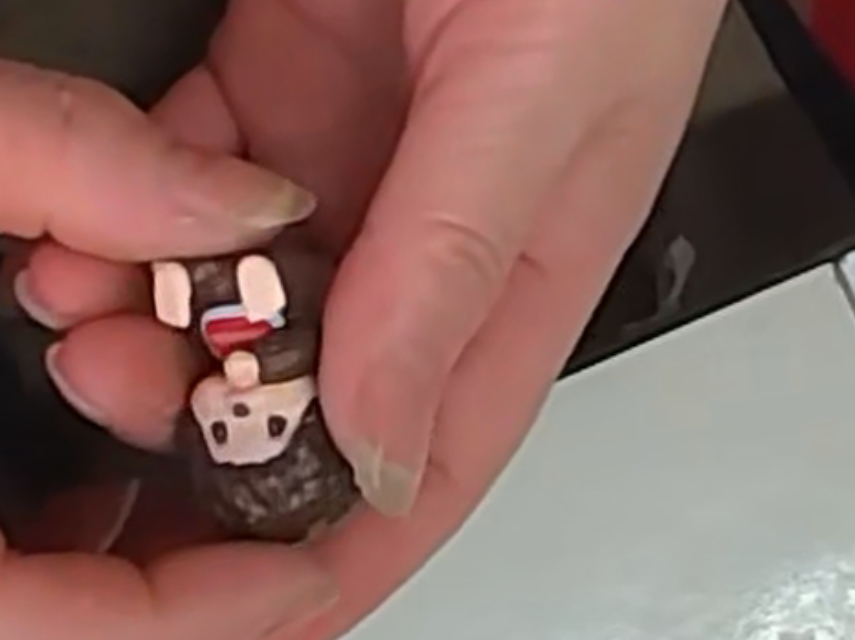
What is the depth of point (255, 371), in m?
0.18
